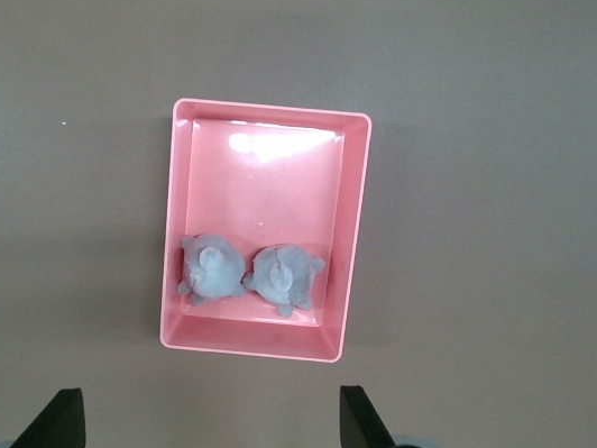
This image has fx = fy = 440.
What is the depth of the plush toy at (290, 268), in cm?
60.1
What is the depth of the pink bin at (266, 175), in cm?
57.4
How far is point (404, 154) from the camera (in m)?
0.619
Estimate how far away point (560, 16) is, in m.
0.580
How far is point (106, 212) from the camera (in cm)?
64.8
